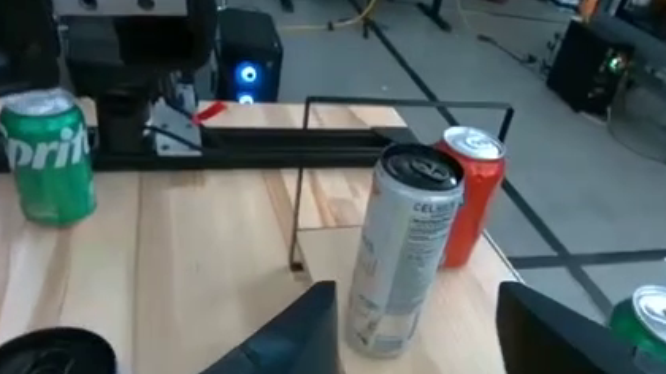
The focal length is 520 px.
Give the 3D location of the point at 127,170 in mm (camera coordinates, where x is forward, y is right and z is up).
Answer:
(628, -237, 18)

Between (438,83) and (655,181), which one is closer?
(655,181)

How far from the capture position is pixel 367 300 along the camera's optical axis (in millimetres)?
357

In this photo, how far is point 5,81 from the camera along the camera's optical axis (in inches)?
7.64

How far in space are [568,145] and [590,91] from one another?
0.59 metres

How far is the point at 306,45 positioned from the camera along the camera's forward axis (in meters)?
3.71

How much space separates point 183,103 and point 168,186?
6.02 inches

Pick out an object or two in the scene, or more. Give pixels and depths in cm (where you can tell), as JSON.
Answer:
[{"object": "red can", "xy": [474, 194]}, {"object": "tall silver can", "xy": [406, 252], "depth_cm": 32.4}]

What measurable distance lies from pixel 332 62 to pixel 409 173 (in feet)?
10.68

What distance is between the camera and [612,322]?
0.29 metres

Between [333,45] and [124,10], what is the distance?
366.5 cm

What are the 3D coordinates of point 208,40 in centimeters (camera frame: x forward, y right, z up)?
(22.6, -5.1, 6.1)

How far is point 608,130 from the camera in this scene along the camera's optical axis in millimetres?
3160

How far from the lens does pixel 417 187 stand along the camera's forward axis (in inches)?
12.08

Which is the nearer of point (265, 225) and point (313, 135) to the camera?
point (265, 225)

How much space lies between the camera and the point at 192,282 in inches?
19.27

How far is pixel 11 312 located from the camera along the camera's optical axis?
0.44 metres

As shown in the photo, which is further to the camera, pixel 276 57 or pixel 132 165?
pixel 276 57
